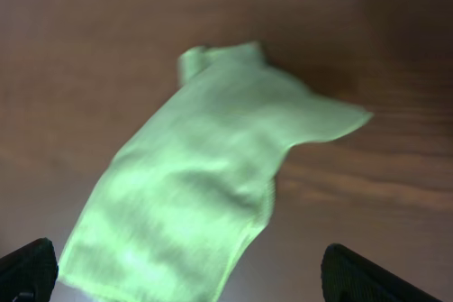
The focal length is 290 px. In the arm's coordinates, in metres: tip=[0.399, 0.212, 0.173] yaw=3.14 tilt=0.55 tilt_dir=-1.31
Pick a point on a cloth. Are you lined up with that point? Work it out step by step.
Cloth: pixel (176, 214)
Where the gripper would land: (215, 216)
Offset right in the image ~ -0.035 m
Offset up in the image ~ 0.001 m
Image right, in the arm's axes = (cos(yaw), sin(yaw)) = (cos(3.14), sin(3.14)) = (-1.000, 0.002)
Image up, in the arm's axes = (-sin(yaw), cos(yaw)) = (-0.002, -1.000)
Move = offset right * image right + offset up * image up = -0.035 * (-1.000, 0.002) + 0.001 * (-0.002, -1.000) = (0.035, -0.001) m
Target = tip + move = (0.399, 0.212) + (0.035, -0.001) = (0.434, 0.211) m
Length of the move = sqrt(0.035**2 + (-0.001)**2) = 0.035 m
Lined up (within 0.02 m)? 0.035 >= 0.02, so no
